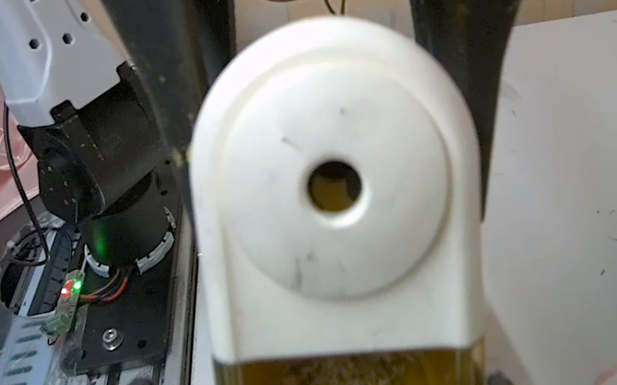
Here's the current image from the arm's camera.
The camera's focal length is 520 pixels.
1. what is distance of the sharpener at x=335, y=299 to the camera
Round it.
Around 3 inches.
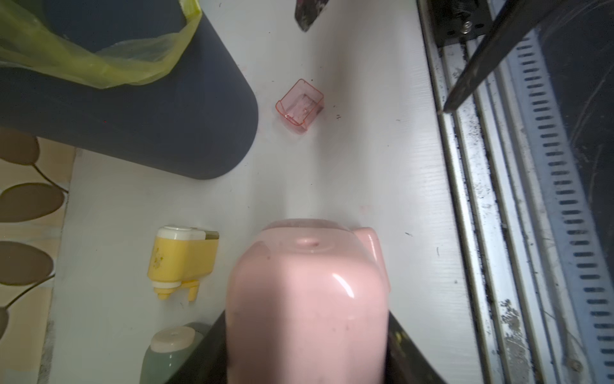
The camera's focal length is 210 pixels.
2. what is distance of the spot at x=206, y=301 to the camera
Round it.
Around 13 inches.
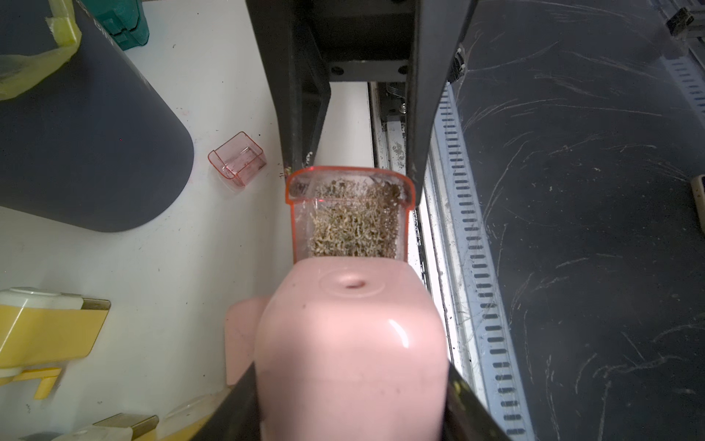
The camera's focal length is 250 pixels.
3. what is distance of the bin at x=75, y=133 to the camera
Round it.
Around 9 inches.
